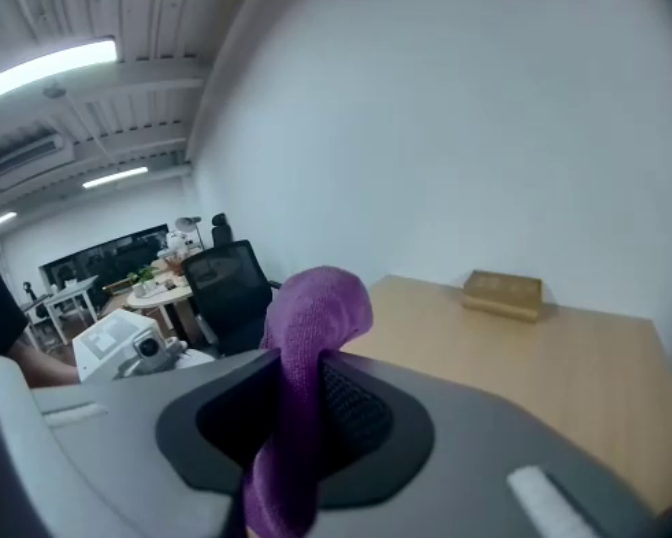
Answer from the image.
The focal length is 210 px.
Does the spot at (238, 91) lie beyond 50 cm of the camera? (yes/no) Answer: yes
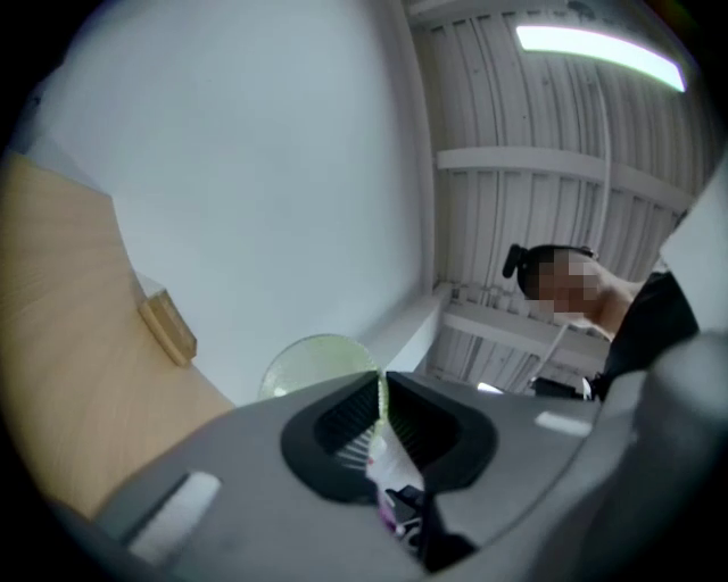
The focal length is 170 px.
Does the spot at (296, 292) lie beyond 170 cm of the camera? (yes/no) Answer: no
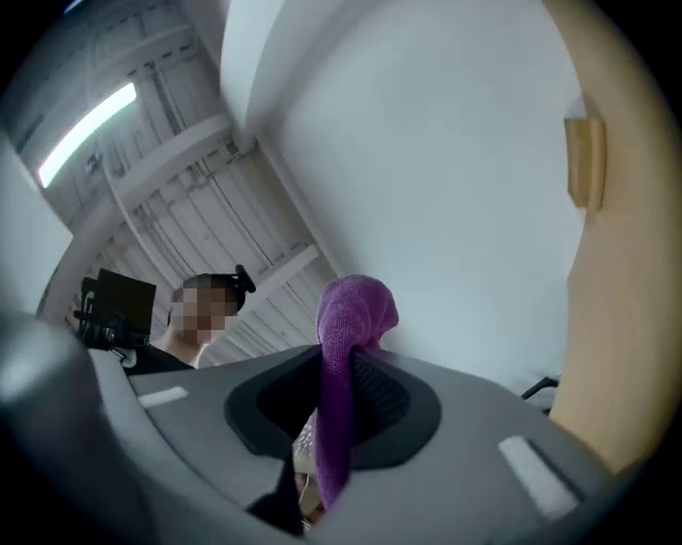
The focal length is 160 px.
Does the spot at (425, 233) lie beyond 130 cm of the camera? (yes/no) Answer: no
